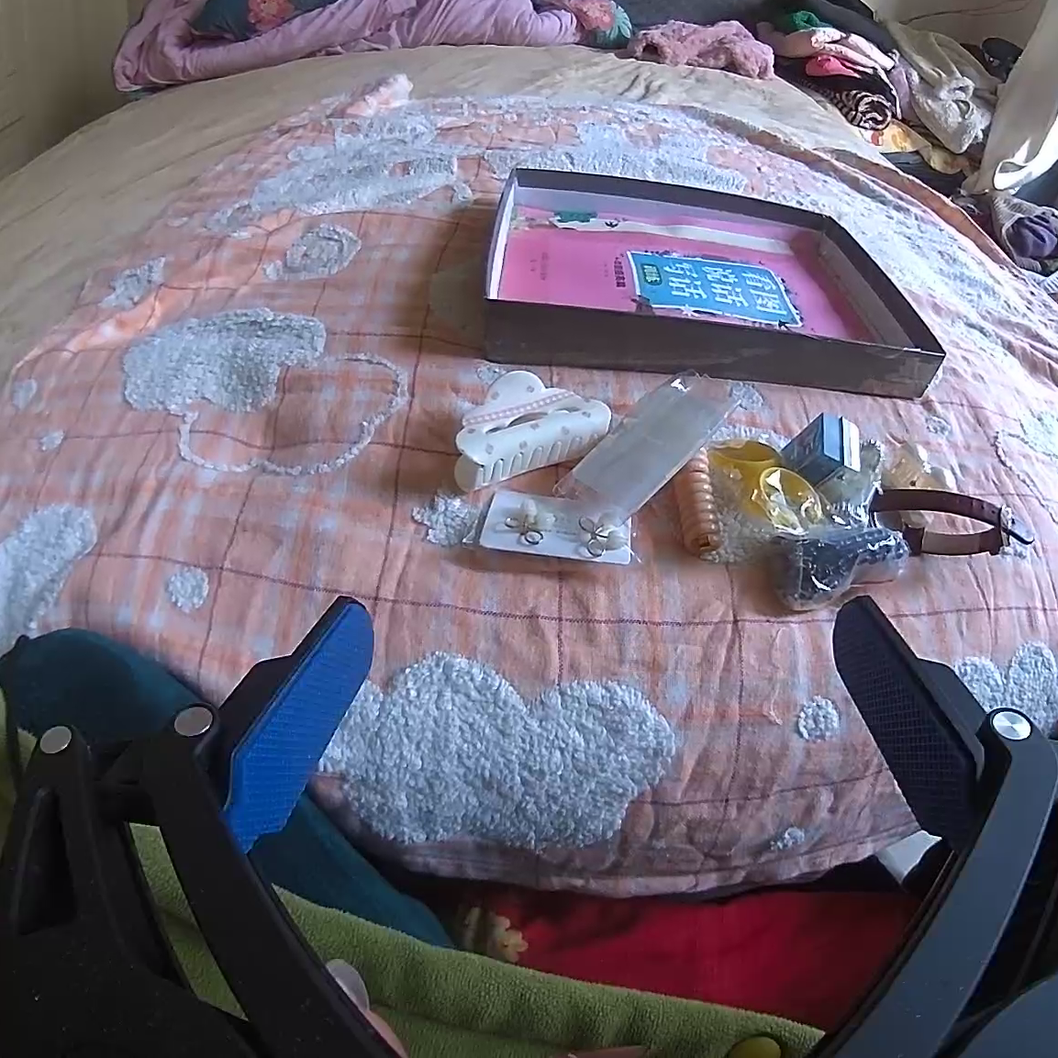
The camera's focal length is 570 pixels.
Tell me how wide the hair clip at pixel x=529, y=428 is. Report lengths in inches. approx. 1.9 in
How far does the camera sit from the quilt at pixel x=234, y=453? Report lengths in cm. approx. 24.8 cm
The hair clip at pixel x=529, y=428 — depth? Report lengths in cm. approx. 25.0 cm
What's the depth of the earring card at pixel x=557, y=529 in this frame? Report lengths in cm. approx. 24.2 cm
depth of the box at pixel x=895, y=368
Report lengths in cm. approx. 33.2 cm
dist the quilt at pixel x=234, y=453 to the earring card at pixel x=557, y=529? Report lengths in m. approx. 0.173 m
